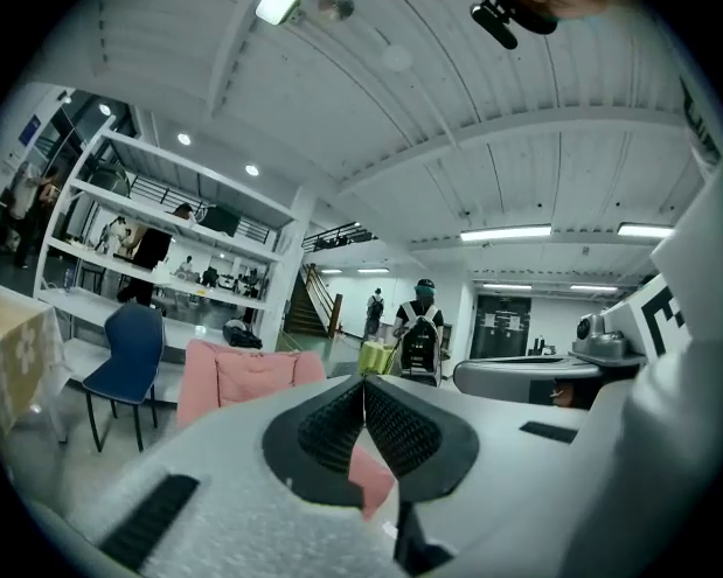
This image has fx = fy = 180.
**What depth would a depth sensor at the camera report for pixel 285,152? (in metres) Leave out the unit.**
1.73

**Need to know how much deeper pixel 334,181 is than pixel 388,159. (in metres) Leave out the unit.**
0.60

**Could you estimate how far the cushion at 241,377 is from the camera? (in metres) Leave out the unit.**
0.60

